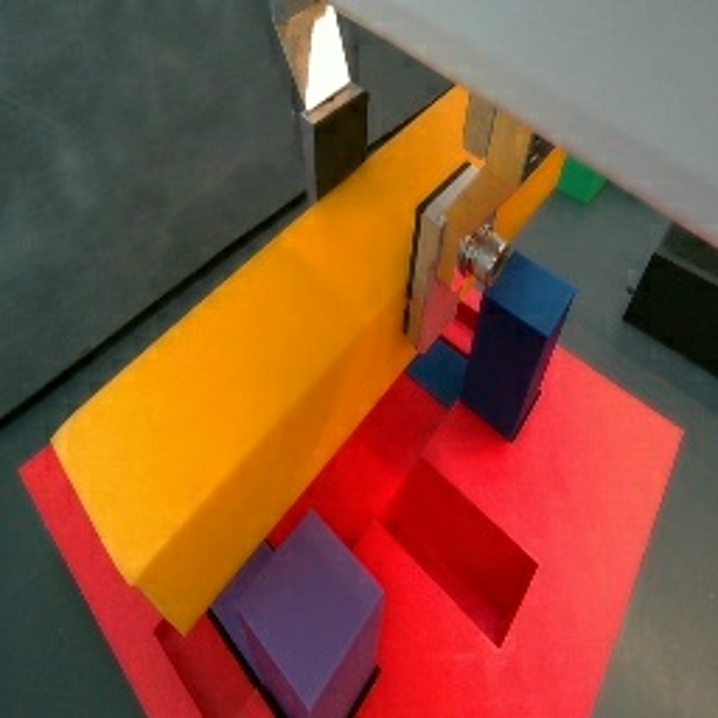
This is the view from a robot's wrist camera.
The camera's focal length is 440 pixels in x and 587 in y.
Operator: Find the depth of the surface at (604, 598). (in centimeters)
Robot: 18
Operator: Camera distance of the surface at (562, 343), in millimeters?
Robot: 327
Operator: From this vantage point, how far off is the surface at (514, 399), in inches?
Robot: 8
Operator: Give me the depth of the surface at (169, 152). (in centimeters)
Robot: 35
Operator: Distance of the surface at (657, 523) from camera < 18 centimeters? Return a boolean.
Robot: false
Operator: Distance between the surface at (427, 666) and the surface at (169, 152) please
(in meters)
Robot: 0.33
